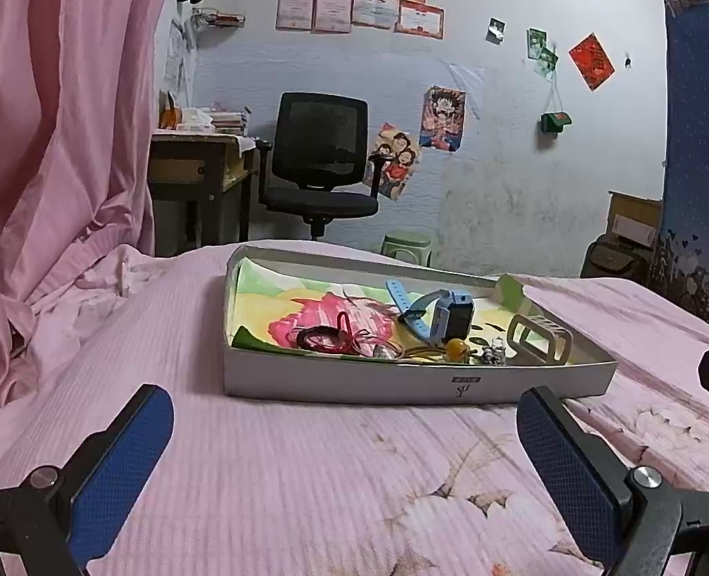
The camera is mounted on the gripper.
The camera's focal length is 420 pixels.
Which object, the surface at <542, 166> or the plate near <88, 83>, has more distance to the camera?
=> I can't find the plate in this picture.
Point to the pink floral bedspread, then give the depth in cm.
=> <353, 529>, 15.0 cm
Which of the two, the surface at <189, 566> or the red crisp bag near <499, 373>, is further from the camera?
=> There isn't a red crisp bag in this view.
